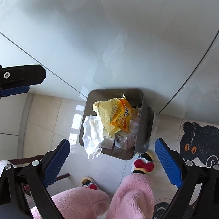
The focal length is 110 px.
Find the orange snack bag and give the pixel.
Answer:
[120, 116]

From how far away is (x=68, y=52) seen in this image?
198 millimetres

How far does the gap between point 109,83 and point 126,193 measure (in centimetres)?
43.8

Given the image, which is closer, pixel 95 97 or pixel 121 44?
pixel 121 44

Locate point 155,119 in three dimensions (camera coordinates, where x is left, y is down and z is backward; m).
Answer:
(-0.187, 0.040, -0.427)

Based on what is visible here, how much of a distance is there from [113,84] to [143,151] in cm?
28.6

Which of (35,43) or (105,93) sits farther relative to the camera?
(105,93)

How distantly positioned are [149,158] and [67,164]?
0.57 meters

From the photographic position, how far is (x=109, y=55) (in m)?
0.19

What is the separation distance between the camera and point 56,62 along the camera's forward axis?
0.804 feet

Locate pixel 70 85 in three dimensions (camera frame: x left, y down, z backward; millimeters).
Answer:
(153, -95, -418)

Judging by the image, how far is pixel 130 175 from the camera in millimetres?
446

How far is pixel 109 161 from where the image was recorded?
65.1 centimetres

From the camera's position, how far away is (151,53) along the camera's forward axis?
154 millimetres

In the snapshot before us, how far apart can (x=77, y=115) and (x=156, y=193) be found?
0.77m

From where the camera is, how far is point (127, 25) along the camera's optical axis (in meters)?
0.11

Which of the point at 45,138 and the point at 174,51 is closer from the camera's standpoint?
the point at 174,51

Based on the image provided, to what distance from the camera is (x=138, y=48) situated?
0.15 m
